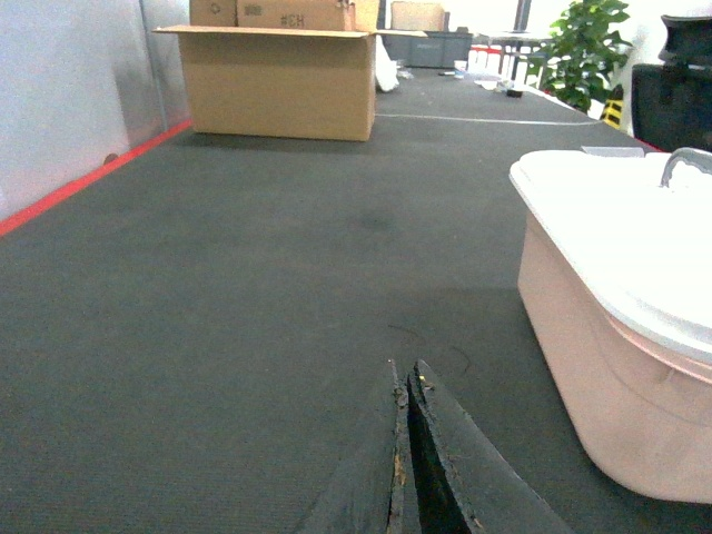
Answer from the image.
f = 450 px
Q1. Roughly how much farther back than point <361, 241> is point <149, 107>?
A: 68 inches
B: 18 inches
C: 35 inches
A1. B

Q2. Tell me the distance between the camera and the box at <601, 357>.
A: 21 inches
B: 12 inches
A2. B

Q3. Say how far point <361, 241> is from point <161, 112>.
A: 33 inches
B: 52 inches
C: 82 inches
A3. A

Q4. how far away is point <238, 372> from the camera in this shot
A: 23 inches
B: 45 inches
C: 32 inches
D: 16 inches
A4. D

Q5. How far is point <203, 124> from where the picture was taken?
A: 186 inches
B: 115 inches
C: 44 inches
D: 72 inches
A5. C

